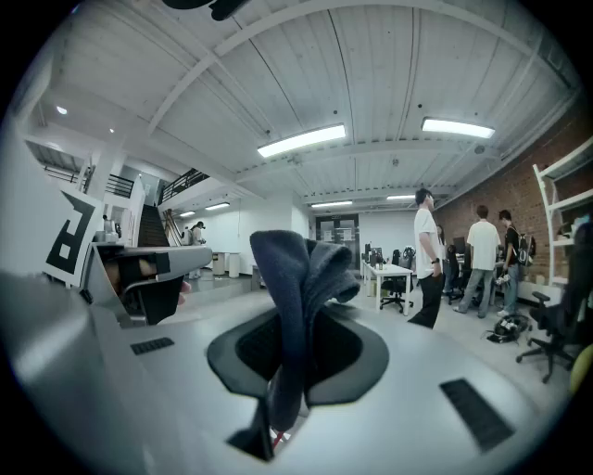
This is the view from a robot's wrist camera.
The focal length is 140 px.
Which is nearest the camera out of point (222, 121) and point (367, 169)?
1: point (222, 121)
2: point (367, 169)
1
Work out how far point (247, 171) is from the camera's viewpoint.
1: 6.9 m
2: 4.4 m
3: 2.9 m
3
What's the distance from my viewpoint to point (214, 196)?
1: 10.1 m
2: 4.2 m
3: 6.5 m
2
